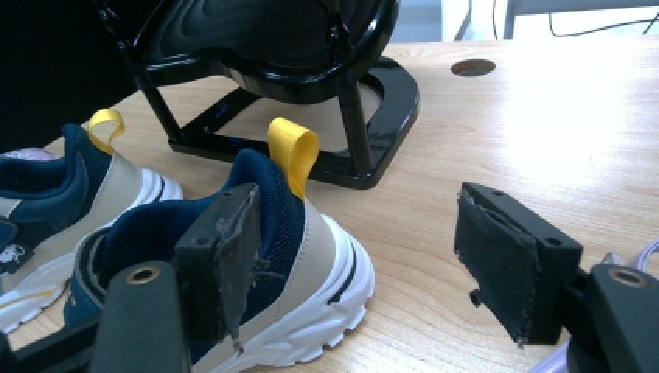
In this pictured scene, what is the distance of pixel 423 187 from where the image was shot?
0.27m

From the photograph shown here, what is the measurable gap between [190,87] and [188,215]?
445 mm

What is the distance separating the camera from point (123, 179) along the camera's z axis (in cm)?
26.1

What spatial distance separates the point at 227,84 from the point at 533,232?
1.727 ft

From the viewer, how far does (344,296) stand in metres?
0.18

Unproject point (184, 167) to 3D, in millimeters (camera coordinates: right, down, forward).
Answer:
(-158, -21, 370)

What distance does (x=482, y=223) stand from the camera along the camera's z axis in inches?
3.41

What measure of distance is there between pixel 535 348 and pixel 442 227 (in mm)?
89

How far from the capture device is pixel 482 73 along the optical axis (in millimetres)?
386

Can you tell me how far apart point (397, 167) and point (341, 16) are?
13.5cm

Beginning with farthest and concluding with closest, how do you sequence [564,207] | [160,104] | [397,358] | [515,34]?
[515,34] > [160,104] > [564,207] > [397,358]

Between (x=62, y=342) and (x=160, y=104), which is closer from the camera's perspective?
(x=62, y=342)

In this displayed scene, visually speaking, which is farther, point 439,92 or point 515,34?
point 515,34

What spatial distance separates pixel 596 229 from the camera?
208 millimetres

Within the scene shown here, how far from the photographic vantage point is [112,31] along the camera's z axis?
325 mm

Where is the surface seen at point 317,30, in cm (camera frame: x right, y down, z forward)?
(-0.8, -11.4, 24.8)

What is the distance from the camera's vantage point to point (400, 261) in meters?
0.22
